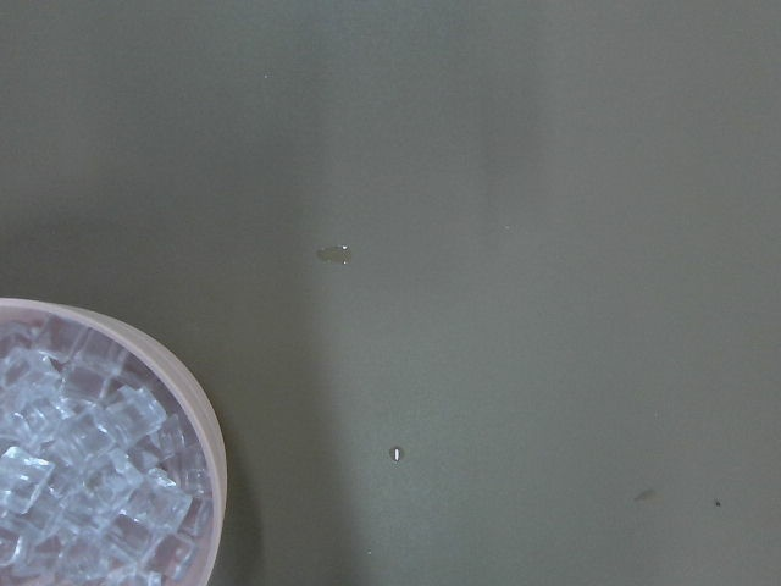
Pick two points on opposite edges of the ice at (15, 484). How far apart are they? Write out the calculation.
Physical size ~ 3.0 cm
Edges: (5, 507), (30, 455)
Apparent size = sqrt((30 - 5)**2 + (507 - 455)**2) = 58 px
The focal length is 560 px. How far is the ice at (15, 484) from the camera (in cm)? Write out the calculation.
Distance = focal length * physical size / apparent size = 560 * 3.0 / 58 = 29.0 cm
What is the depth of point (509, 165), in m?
0.36
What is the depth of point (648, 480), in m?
0.38
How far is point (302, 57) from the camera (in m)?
0.35
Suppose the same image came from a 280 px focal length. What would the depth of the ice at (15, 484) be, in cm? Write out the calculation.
Distance = focal length * physical size / apparent size = 280 * 3.0 / 58 = 14.5 cm
